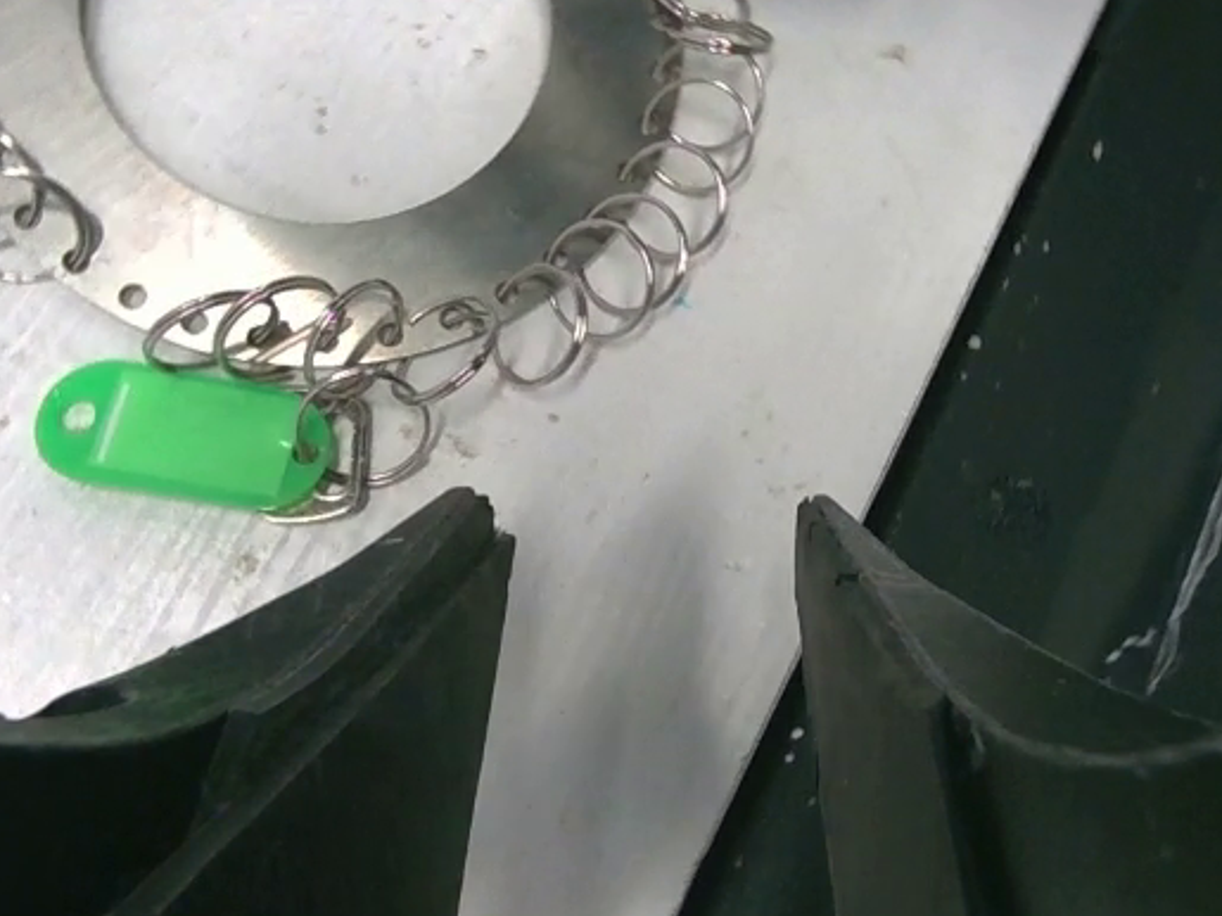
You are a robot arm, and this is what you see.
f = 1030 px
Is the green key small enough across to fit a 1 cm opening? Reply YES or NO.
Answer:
NO
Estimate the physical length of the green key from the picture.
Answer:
5.0 cm
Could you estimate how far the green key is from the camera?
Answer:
17.4 cm
